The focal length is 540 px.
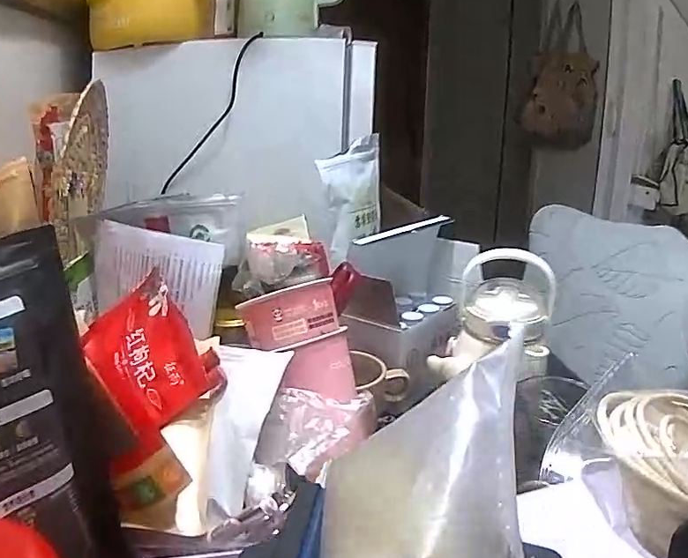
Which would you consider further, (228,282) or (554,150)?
(554,150)

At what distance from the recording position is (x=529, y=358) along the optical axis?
0.490 m

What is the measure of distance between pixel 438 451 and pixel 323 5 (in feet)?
3.304

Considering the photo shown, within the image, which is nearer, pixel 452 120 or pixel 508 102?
pixel 508 102

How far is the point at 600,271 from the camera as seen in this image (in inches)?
29.48

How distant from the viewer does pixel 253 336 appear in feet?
1.444

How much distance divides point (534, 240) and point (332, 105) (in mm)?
427

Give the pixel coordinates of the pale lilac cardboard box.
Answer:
[583, 531]

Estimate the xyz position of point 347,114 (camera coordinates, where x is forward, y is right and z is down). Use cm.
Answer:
(95.7, 0.2, -30.1)

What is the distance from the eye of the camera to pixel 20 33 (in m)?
0.661

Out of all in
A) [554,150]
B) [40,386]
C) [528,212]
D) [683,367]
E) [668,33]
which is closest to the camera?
[40,386]

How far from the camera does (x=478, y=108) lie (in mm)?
3270

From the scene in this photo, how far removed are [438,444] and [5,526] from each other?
9.06 inches

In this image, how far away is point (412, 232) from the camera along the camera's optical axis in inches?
25.68

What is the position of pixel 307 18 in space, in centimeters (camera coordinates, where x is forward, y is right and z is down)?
(91.6, -7.5, -48.3)

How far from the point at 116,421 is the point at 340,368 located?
19.3 cm

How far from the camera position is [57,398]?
27.4 centimetres

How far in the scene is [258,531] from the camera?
0.338 m
